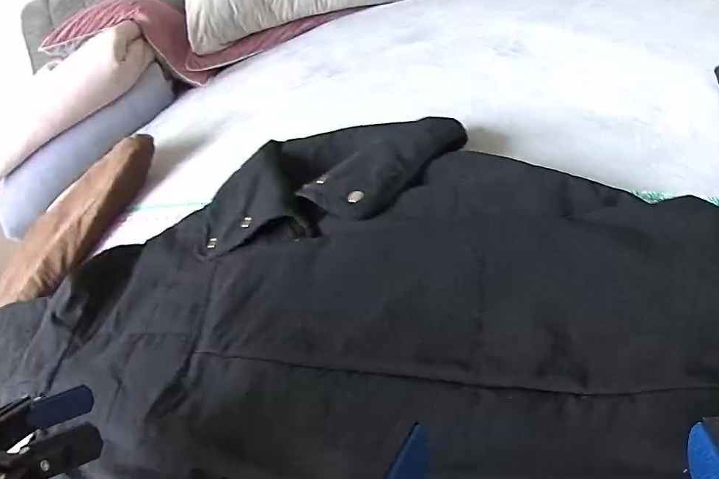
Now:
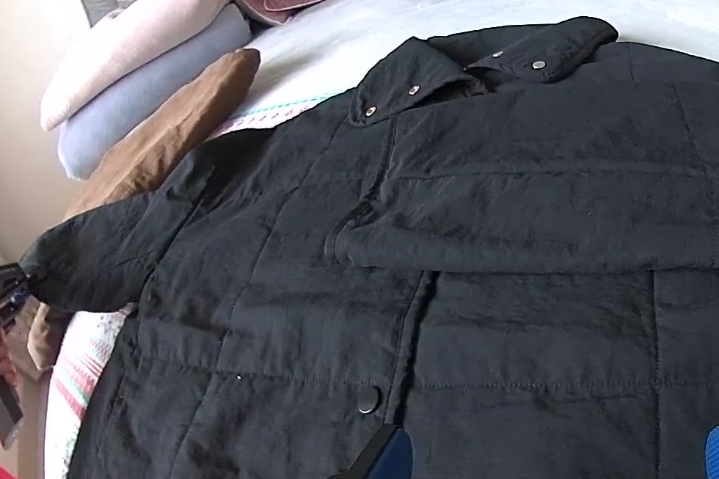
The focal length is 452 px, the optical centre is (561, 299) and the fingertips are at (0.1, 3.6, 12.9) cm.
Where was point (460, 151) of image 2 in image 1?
[256, 324]
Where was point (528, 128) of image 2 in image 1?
[319, 296]
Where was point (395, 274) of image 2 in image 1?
[196, 471]
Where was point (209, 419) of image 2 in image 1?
out of view
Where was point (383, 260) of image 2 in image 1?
[185, 453]
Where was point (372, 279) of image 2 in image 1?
[182, 468]
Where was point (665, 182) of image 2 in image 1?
[425, 395]
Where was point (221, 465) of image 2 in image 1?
out of view
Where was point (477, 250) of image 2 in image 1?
[245, 467]
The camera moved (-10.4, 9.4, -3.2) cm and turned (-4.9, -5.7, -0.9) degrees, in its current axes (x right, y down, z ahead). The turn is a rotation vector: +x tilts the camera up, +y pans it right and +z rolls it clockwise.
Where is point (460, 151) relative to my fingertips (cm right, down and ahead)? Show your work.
Match in image 1: (256, 324)
Lens distortion: too large to triangulate
Depth by eye: about 29.8 cm
Right of the camera: about -7.0 cm
Down from the camera: about -10.3 cm
Offset = (right, down, depth) - fingertips = (-7.0, -10.3, 29.8) - (0.1, 3.6, 12.9) = (-7.1, -13.9, 16.9) cm
Would the fingertips close on that exact spot? no
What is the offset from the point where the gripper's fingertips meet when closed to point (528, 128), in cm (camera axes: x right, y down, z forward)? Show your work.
Match in image 1: (319, 296)
Lens distortion: too large to triangulate
Depth by eye: about 30.2 cm
Right of the camera: about -2.3 cm
Down from the camera: about -12.0 cm
Offset = (right, down, depth) - fingertips = (-2.3, -12.0, 30.2) - (0.1, 3.6, 12.9) = (-2.4, -15.6, 17.3) cm
Would the fingertips close on that exact spot? no
